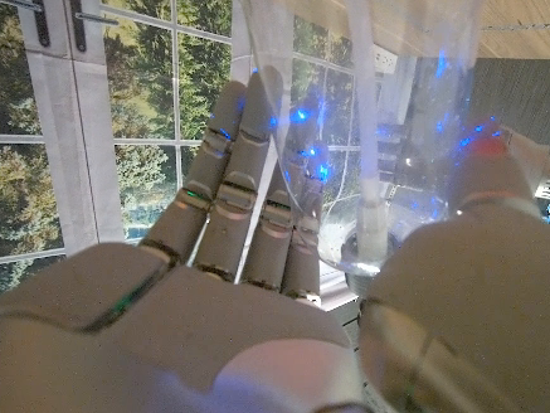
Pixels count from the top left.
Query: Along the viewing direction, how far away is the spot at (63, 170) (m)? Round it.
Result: Approximately 0.54 metres.
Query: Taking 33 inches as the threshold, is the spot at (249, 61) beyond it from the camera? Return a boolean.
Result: false
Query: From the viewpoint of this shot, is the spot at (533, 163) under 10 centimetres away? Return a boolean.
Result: false
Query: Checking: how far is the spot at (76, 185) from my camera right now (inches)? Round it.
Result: About 22 inches.
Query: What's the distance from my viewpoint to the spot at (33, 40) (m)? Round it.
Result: About 0.47 metres.
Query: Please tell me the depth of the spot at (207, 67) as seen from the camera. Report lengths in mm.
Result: Depth: 606 millimetres.
